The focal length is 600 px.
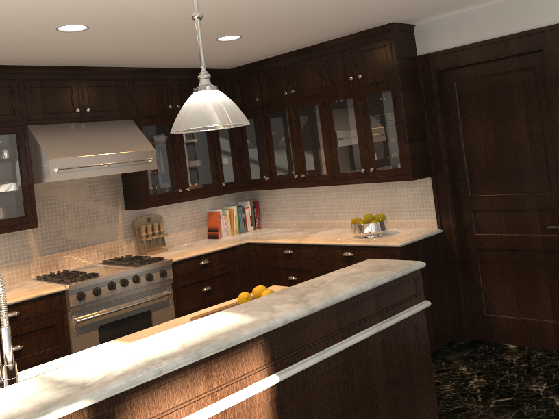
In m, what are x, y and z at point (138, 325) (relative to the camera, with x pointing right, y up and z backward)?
(-1.12, -0.91, -4.93)

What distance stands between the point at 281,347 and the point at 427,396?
994 millimetres

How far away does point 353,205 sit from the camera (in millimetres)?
5583

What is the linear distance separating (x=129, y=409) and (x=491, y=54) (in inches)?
147

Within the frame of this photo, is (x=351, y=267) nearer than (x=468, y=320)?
Yes

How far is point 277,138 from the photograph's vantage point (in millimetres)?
5718

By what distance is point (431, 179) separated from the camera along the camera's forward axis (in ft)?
16.2

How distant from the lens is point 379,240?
4.78m

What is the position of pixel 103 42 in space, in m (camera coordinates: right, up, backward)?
(-1.22, 1.15, -4.06)

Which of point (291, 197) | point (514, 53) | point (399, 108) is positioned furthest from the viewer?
point (291, 197)

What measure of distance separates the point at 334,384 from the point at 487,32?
312cm

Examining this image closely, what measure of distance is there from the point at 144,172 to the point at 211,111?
3.21 metres

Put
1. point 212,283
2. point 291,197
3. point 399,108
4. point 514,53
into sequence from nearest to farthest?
point 514,53
point 399,108
point 212,283
point 291,197

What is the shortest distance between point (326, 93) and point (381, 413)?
316 centimetres

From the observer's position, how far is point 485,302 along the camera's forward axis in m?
4.94

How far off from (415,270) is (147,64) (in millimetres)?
3289

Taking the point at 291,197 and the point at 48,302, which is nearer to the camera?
the point at 48,302

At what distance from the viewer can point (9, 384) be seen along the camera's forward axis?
1.99 m

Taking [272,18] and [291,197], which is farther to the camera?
[291,197]

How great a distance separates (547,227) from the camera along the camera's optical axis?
14.7 feet

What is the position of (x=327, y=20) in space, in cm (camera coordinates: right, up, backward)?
(35, 136, -424)

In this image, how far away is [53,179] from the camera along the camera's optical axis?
443cm

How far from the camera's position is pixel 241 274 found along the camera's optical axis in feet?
18.7
